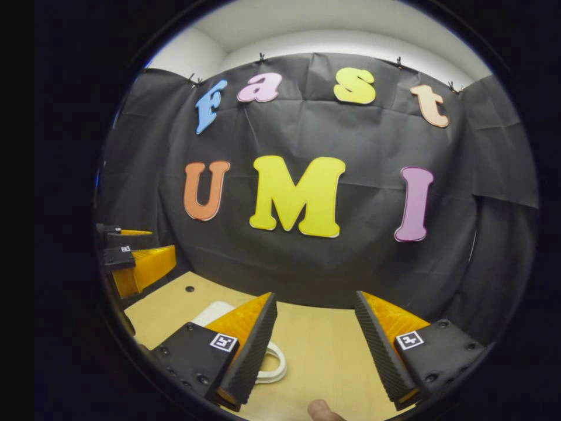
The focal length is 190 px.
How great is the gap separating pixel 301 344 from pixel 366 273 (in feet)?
1.342

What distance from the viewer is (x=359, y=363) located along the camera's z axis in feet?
1.227

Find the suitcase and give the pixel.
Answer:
(213, 311)

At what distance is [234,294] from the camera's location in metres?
0.836

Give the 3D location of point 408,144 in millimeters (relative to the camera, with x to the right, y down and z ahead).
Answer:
(486, -315, 598)

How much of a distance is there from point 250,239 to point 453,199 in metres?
0.898

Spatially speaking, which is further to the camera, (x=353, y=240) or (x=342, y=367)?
(x=353, y=240)

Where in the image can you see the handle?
[276,363]

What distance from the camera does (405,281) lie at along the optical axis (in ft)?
2.068

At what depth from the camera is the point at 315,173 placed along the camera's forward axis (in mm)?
714

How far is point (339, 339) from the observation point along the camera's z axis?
0.520 m

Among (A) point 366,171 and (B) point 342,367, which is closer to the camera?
(B) point 342,367

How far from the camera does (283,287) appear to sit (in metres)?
0.793

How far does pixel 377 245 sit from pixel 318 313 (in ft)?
1.367

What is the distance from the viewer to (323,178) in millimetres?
707

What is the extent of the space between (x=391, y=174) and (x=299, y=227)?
43.1cm

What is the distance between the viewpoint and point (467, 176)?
20.80 inches

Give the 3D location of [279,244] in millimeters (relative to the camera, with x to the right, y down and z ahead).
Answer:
(-7, 155, 768)

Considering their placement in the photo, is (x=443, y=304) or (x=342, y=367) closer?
(x=342, y=367)
